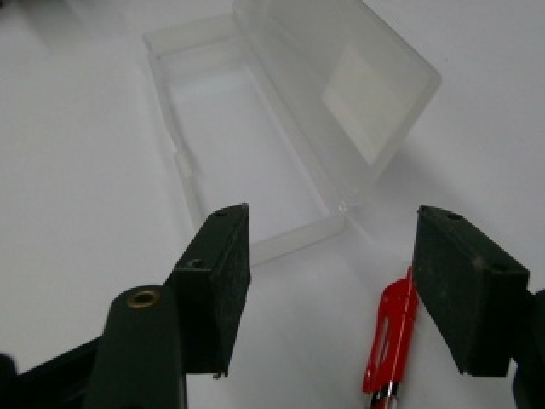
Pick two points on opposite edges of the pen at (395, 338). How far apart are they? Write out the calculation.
Real span: about 1.4 cm
Edge pixels: (376, 334), (409, 342)
Span in pixels = sqrt((409 - 376)^2 + (342 - 334)^2) = 34 px
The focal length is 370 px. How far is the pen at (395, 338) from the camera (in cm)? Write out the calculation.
Distance from the camera = focal length * real span / span in pixels = 370 * 1.4 / 34 = 15.2 cm
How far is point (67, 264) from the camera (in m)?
0.191
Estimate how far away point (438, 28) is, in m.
0.302
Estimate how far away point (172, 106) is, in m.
0.260
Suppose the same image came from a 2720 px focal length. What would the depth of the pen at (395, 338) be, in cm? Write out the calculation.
Distance from the camera = focal length * real span / span in pixels = 2720 * 1.4 / 34 = 112.0 cm
